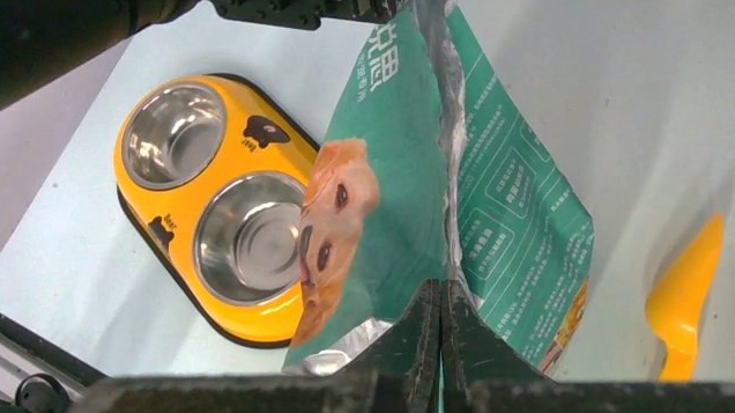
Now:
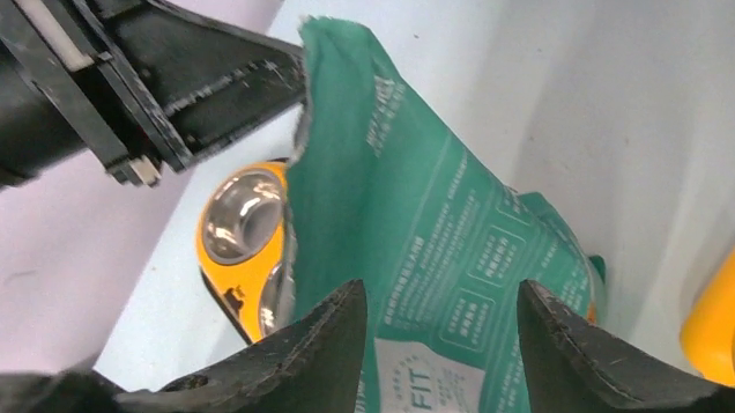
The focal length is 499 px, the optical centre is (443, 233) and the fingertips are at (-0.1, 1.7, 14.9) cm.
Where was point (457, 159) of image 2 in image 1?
[488, 74]
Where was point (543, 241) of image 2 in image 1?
[556, 184]
